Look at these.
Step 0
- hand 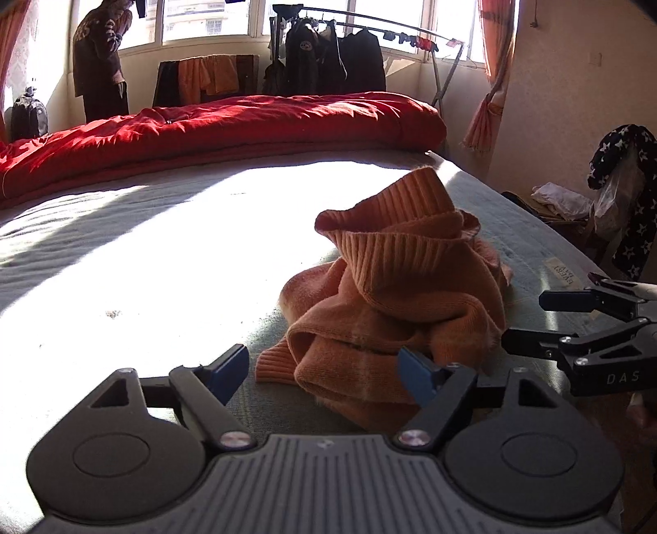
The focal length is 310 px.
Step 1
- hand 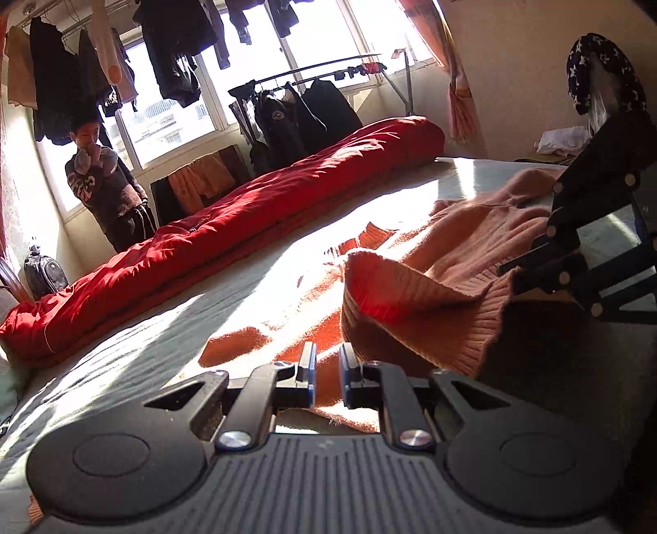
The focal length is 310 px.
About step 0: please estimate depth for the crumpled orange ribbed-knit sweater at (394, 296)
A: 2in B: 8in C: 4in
B
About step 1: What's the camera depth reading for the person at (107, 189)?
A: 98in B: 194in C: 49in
C
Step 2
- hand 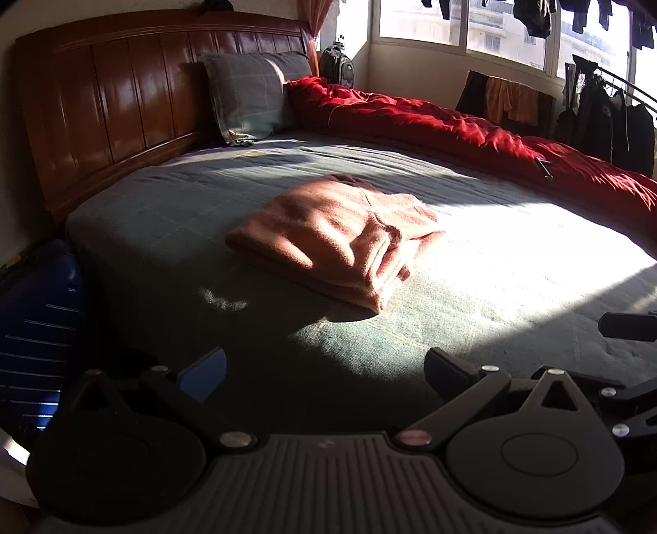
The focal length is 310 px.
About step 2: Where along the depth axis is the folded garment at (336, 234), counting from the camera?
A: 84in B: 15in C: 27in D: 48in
B
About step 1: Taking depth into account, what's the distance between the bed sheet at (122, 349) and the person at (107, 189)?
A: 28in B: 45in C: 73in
B
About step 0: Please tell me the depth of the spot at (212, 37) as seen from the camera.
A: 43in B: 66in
B
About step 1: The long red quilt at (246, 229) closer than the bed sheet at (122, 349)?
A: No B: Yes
A
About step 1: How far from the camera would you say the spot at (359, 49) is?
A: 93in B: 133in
A
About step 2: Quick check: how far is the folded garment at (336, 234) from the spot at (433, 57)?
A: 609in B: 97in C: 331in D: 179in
B
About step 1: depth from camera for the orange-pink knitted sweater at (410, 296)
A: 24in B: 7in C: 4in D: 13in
B
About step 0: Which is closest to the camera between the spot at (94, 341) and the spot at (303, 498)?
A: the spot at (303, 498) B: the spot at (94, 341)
A
